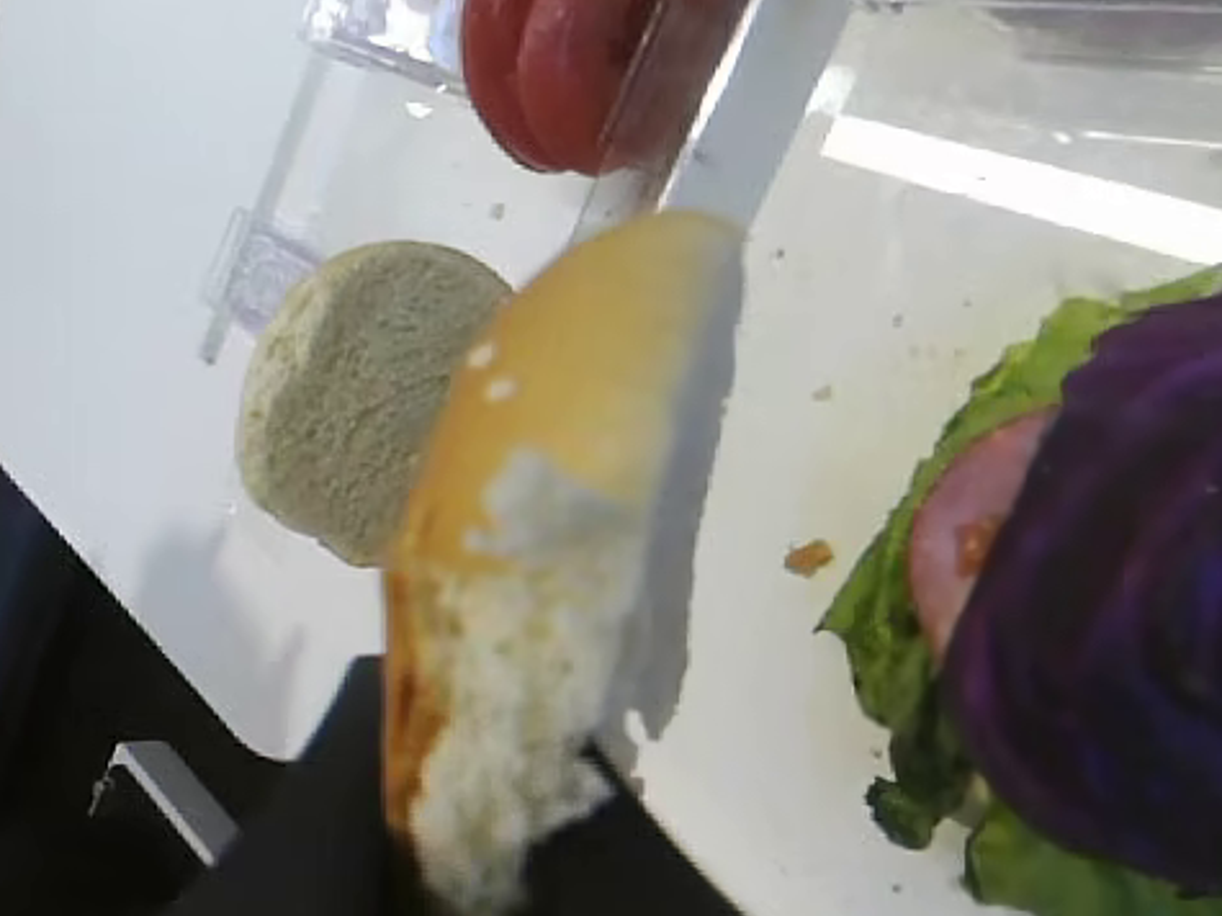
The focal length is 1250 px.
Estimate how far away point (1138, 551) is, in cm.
19.2
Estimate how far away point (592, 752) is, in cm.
8.0
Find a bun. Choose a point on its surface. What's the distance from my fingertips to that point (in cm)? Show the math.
Where the fingertips would meet: pixel (455, 756), depth ≈ 11.9 cm
Bun: pixel (356, 358), depth ≈ 31.0 cm
Forward = object depth - fingertip depth = 31.0 - 11.9 = 19.1 cm
Right of the fingertips ≈ -2.5 cm
Down from the fingertips ≈ -4.5 cm
Straight-line distance = sqrt(forward^2 + right^2 + down^2) = sqrt(19.1^2 + (-2.5)^2 + (-4.5)^2) = 19.8 cm
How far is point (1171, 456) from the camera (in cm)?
19.6
